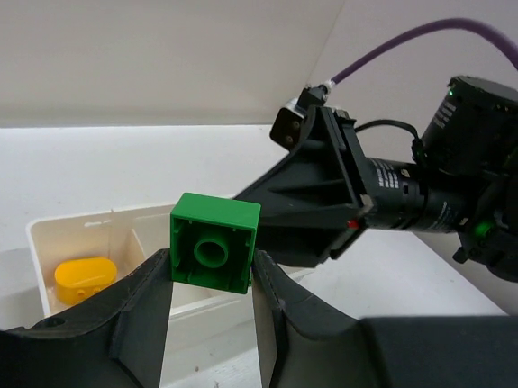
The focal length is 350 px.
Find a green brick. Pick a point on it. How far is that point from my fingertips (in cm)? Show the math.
Where the fingertips would meet: pixel (217, 257), depth ≈ 14.9 cm
Green brick: pixel (213, 239), depth ≈ 13.2 cm
Forward = object depth − fingertip depth = 13.2 − 14.9 = -1.7 cm
Right of the fingertips ≈ -0.1 cm
Down from the fingertips ≈ -0.9 cm
Distance = √(forward² + right² + down²) = √((-1.7)² + (-0.1)² + (-0.9)²) = 1.9 cm
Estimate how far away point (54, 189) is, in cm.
50.2
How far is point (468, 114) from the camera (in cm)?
22.6
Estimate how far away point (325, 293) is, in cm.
51.4
